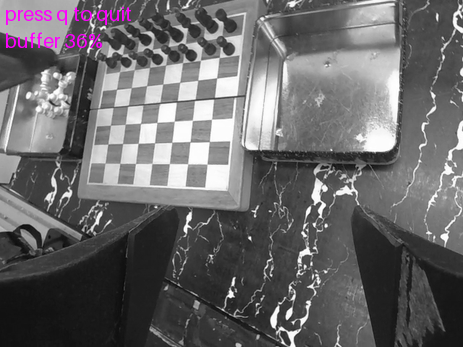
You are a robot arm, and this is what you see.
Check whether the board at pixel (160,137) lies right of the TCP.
no
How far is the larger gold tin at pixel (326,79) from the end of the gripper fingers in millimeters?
281 mm
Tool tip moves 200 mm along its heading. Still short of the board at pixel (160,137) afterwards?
yes
